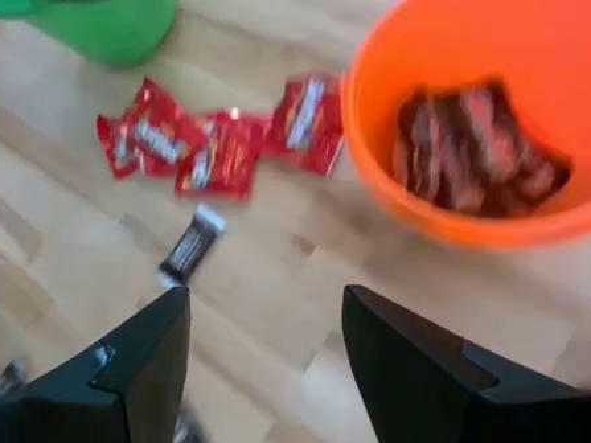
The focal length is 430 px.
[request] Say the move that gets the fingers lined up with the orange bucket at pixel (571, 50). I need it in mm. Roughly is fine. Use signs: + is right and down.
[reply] +174, -69
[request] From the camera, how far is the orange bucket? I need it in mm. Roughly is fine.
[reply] 233
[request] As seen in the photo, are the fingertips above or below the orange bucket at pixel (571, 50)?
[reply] below
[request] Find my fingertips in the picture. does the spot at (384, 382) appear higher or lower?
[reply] lower
